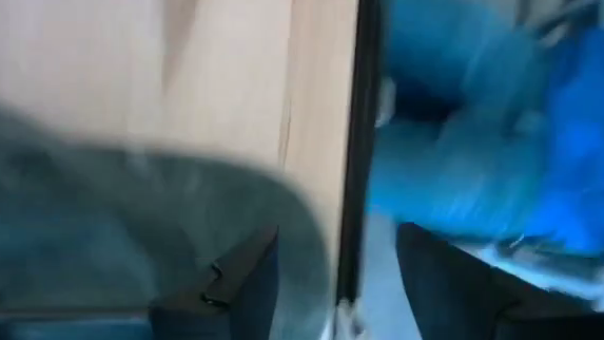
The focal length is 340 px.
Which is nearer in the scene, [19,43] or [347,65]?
[19,43]

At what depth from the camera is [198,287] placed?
0.208 feet

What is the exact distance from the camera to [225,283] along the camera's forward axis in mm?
64

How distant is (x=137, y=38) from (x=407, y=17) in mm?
438

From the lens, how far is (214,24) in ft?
0.70

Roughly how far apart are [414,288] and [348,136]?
17.4 cm

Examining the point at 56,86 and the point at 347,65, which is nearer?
the point at 56,86

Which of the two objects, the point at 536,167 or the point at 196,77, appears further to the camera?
the point at 536,167

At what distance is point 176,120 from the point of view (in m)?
0.20

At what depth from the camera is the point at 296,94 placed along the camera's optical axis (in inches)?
9.40

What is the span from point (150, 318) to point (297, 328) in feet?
0.69

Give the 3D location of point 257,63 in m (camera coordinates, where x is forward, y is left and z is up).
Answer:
(0.227, 0.029, 0.069)

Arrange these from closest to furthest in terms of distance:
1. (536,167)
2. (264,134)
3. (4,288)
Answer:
(4,288)
(264,134)
(536,167)

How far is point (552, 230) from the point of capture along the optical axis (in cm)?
50.7

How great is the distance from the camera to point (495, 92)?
54.2 cm

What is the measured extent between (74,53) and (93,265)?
0.11 meters

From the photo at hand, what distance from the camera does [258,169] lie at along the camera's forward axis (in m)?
0.22

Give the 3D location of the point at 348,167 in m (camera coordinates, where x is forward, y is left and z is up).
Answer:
(0.251, -0.034, 0.002)

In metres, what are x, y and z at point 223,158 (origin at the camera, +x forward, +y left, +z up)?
(0.214, 0.048, 0.007)

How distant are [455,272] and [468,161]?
51.7cm

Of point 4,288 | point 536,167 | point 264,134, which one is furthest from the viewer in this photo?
point 536,167

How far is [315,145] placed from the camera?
24.4 cm

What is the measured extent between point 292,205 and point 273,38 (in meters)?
0.11
